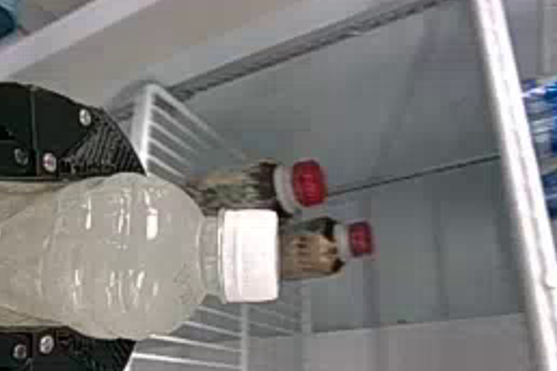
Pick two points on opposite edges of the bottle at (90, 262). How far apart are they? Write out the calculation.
Real span: about 4.6 cm
Edges: (90, 180), (90, 335)
Span in the image = 335 - 180 = 155 px
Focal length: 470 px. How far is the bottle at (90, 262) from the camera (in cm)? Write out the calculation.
Depth = focal length * real span / span in the image = 470 * 4.6 / 155 = 13.9 cm
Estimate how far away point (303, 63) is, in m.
0.414
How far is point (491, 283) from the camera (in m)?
0.573
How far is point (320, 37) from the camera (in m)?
0.386
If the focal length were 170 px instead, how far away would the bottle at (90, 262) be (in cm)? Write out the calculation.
Depth = focal length * real span / span in the image = 170 * 4.6 / 155 = 5.0 cm
